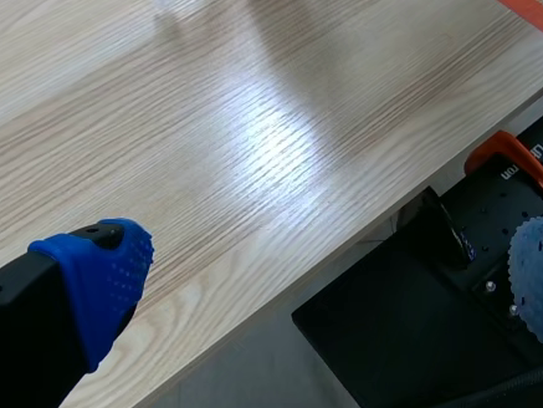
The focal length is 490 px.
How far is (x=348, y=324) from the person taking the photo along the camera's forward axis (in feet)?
1.584

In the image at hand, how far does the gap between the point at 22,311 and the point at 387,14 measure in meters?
0.324

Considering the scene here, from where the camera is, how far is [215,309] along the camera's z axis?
0.851 feet

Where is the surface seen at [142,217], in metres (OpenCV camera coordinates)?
(-0.075, 0.008, 0.287)

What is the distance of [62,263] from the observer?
0.287ft

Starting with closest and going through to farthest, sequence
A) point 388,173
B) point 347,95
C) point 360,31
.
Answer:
point 388,173 → point 347,95 → point 360,31

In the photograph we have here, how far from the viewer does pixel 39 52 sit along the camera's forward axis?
0.352 metres

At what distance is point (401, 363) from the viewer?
1.506 ft

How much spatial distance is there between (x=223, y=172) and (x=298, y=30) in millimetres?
120

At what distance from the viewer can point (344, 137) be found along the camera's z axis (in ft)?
0.980

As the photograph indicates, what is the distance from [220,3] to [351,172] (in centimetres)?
16.7

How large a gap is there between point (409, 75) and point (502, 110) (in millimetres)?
62

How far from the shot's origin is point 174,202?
0.290 metres

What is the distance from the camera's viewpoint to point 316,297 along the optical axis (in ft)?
1.630

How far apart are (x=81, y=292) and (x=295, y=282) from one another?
0.181 meters

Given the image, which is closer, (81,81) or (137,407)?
(137,407)

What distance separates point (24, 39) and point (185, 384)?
2.468 ft

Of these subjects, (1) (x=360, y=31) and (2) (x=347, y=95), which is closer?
(2) (x=347, y=95)

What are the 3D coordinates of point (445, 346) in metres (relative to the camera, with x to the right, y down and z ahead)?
(0.167, 0.136, 0.455)

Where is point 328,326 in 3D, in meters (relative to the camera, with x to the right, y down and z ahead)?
(0.058, 0.123, 0.486)

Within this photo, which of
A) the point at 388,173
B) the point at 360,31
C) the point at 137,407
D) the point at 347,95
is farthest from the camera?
the point at 360,31

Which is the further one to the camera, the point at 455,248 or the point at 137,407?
the point at 455,248

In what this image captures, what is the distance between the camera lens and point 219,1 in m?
0.359
